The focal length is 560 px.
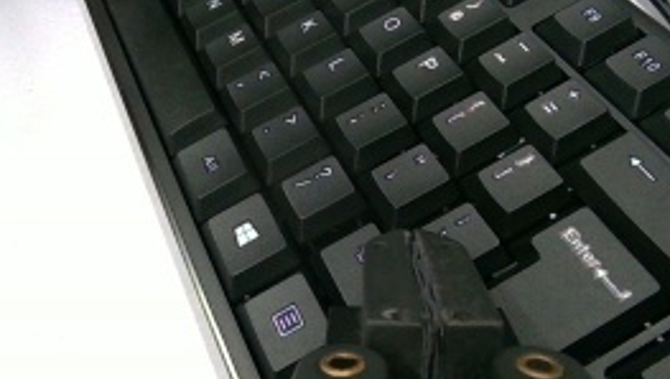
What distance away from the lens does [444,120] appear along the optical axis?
13.0 centimetres

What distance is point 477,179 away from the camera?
0.120m

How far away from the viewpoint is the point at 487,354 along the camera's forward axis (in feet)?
0.224

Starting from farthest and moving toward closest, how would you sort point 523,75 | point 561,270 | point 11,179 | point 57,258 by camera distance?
point 11,179 → point 57,258 → point 523,75 → point 561,270

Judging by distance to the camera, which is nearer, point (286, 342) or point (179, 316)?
point (286, 342)

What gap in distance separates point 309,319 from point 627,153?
75 millimetres

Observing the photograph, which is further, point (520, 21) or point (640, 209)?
point (520, 21)

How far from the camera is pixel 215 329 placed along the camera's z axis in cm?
12.0

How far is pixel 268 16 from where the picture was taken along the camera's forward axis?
0.164 m

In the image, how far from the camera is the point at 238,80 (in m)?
0.153

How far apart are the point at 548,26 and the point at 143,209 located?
0.119m

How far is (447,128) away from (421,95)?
12 millimetres

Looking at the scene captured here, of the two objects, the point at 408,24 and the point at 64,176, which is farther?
the point at 64,176

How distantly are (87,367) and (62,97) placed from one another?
0.328 ft

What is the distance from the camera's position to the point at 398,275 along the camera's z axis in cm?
8.1

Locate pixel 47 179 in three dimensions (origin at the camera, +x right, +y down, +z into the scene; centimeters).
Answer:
(-8.9, -0.3, 17.5)

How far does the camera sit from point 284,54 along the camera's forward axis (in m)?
0.156

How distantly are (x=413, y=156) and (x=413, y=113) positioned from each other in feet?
0.048

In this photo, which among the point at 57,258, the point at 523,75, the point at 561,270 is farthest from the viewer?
the point at 57,258

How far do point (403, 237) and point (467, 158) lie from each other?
0.041 m

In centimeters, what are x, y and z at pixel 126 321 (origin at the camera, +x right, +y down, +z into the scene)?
(-5.3, 3.4, 14.1)

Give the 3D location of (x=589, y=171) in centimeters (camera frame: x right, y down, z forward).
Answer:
(5.3, -0.4, 11.4)

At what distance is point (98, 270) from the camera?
0.499 feet
